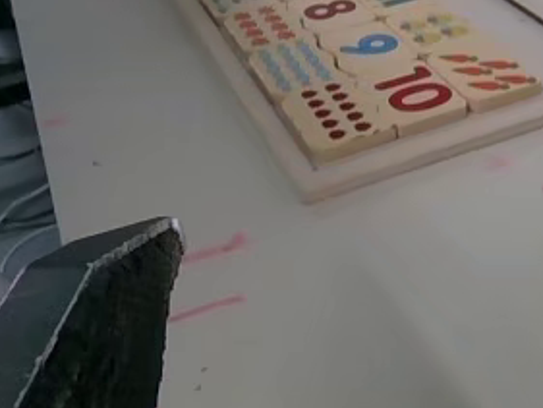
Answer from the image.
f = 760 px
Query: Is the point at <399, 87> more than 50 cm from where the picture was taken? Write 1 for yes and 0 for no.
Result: 0
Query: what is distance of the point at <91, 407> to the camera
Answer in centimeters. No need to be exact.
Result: roughly 7 cm
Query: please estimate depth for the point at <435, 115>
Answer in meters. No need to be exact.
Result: roughly 0.24 m
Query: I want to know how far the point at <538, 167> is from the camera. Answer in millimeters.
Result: roughly 217 mm
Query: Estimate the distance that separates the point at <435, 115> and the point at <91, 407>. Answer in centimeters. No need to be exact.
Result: roughly 19 cm
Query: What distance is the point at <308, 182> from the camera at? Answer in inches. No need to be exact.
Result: roughly 9 in
